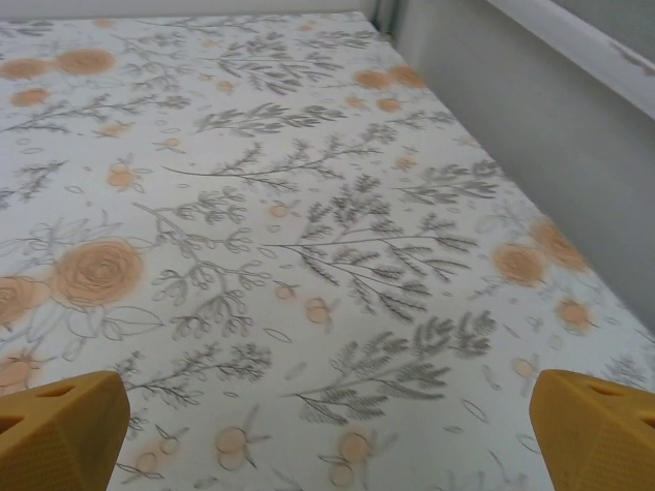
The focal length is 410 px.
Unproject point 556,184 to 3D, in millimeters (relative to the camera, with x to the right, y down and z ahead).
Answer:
(174, -47, 308)

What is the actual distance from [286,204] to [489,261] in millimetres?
121

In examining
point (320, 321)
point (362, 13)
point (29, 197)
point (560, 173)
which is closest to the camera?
point (320, 321)

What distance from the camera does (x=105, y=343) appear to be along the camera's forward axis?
0.174 meters

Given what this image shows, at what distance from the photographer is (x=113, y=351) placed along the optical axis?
172 mm

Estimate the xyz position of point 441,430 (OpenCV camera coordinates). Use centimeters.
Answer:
(4.7, 7.7, 16.9)

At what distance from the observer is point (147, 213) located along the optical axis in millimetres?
222

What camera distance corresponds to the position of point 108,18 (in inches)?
14.19

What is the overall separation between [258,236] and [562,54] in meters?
0.256

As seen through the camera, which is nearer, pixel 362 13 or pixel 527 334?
pixel 527 334

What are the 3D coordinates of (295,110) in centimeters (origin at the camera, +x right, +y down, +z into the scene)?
(-2.4, -10.1, 30.2)

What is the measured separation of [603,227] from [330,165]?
0.194 metres

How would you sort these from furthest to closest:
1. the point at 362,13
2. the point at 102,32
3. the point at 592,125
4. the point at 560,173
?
the point at 362,13, the point at 102,32, the point at 560,173, the point at 592,125

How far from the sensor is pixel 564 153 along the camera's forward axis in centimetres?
30.3

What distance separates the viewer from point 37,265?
0.193 meters

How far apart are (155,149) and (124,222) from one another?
0.063 metres

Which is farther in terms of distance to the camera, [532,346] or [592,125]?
[592,125]

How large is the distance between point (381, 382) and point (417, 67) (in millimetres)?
358

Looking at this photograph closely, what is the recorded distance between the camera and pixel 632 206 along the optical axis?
267 mm

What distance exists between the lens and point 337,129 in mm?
292

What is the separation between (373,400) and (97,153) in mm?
214

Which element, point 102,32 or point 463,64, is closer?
point 102,32

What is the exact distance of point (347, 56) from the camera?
36.4 centimetres
